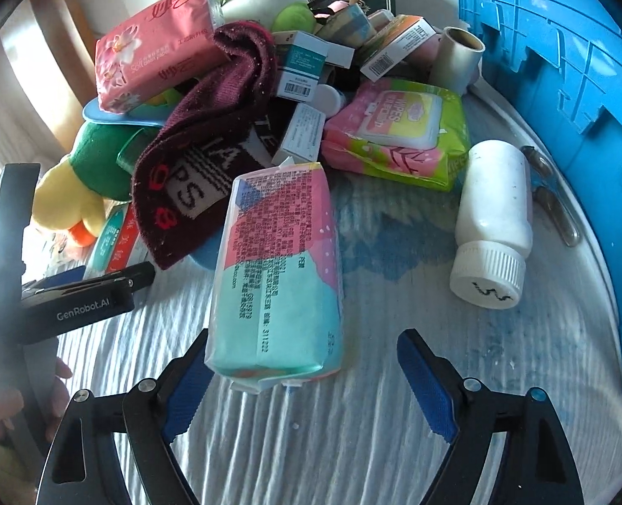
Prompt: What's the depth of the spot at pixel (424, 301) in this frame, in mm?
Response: 136 mm

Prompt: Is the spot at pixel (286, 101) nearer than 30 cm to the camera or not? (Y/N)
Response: Y

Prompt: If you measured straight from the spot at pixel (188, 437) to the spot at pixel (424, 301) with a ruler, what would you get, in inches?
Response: 6.4 in

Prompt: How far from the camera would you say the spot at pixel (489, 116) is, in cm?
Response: 21.7 cm

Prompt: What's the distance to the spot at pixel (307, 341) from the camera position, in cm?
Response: 7.0 cm

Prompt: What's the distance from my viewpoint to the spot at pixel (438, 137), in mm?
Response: 153 mm

